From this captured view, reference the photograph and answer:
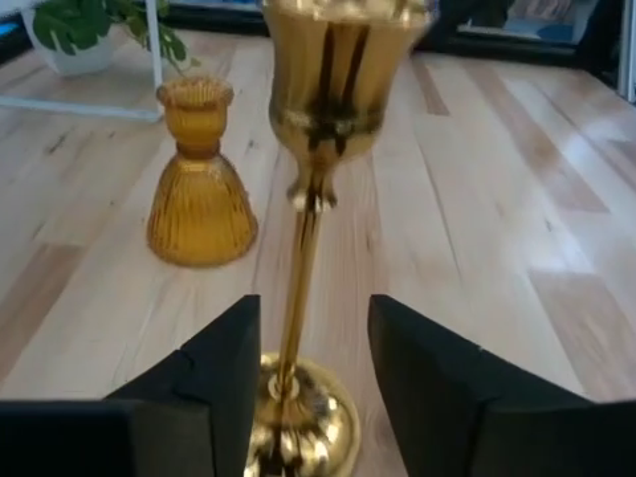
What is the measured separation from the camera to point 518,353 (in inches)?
9.52

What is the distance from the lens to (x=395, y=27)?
0.081 metres

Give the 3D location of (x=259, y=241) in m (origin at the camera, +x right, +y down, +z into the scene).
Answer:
(-0.040, 0.002, 0.287)

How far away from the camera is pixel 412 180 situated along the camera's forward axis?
1.231 ft

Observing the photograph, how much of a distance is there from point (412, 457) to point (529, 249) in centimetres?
27.0

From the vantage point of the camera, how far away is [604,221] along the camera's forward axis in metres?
0.359

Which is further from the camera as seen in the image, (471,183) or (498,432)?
(471,183)

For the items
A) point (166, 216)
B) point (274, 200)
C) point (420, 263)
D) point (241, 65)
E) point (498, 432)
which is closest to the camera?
point (498, 432)

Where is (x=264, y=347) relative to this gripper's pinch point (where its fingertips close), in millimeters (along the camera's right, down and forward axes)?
(-28, 37, 113)

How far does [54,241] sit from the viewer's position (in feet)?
0.859

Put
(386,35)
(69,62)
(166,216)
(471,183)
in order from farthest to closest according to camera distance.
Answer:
1. (69,62)
2. (471,183)
3. (166,216)
4. (386,35)

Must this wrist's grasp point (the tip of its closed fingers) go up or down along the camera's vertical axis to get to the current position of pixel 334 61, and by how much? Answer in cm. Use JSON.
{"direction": "up", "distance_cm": 5.4}

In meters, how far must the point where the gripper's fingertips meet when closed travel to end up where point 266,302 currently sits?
0.141

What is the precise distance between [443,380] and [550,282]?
0.842 ft

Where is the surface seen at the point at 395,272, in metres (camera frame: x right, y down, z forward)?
(0.049, 0.022, 0.281)

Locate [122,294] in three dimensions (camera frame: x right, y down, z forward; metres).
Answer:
(-0.112, 0.032, 0.237)

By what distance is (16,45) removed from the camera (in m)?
0.514

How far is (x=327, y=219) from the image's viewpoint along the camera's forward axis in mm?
317

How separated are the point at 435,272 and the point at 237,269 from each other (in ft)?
0.417

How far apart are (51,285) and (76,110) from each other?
0.250 m

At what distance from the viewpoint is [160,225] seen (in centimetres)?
26.1

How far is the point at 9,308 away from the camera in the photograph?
0.715 ft

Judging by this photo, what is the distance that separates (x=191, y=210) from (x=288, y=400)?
0.129 meters

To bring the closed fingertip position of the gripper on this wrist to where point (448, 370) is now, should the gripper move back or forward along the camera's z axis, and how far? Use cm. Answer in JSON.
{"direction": "back", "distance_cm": 4.0}

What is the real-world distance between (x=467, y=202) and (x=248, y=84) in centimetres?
29.5

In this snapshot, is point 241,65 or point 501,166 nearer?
point 501,166

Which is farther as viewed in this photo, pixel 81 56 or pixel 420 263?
pixel 81 56
